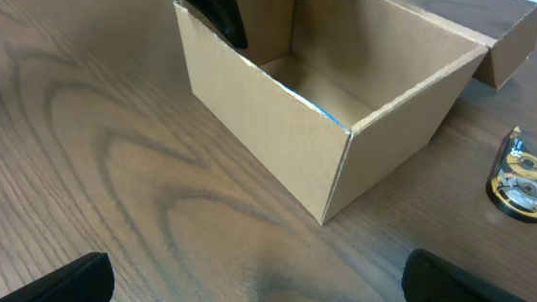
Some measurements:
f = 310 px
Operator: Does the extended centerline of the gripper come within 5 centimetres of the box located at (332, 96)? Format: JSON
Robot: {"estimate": false}
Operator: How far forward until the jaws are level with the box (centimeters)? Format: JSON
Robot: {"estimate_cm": 24.8}
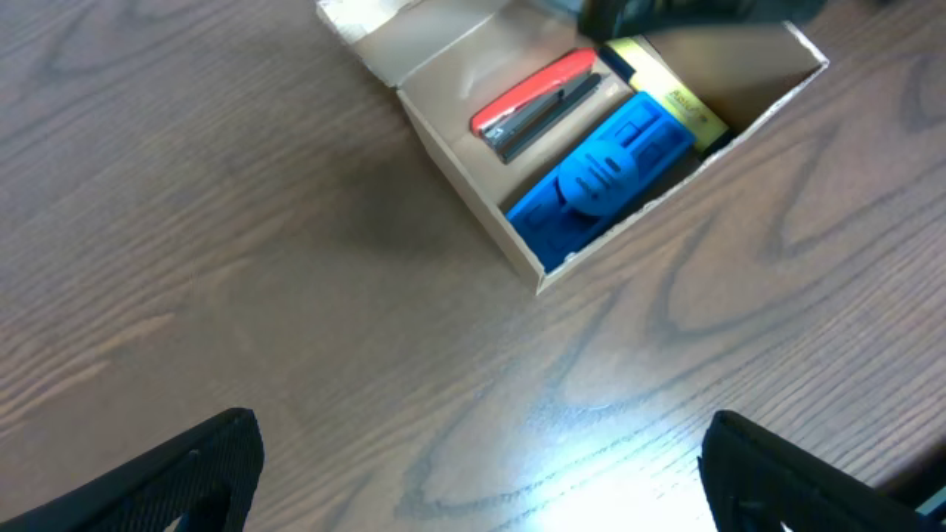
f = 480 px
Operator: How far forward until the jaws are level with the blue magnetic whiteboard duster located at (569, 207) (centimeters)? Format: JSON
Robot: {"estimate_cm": 23.6}
